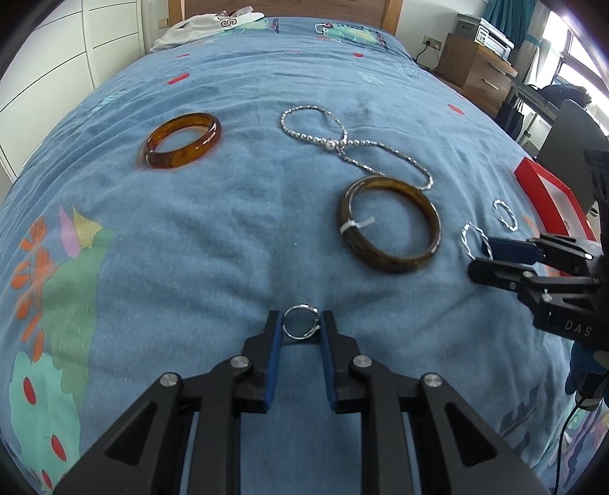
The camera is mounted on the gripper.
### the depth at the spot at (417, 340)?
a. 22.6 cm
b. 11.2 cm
b. 11.2 cm

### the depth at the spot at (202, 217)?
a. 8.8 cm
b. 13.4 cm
b. 13.4 cm

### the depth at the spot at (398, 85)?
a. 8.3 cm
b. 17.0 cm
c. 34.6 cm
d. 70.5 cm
c. 34.6 cm

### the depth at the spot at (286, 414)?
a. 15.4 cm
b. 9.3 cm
b. 9.3 cm

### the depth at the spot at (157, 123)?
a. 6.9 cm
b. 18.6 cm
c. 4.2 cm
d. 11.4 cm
b. 18.6 cm

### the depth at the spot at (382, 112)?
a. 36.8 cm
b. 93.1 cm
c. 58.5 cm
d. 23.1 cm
d. 23.1 cm

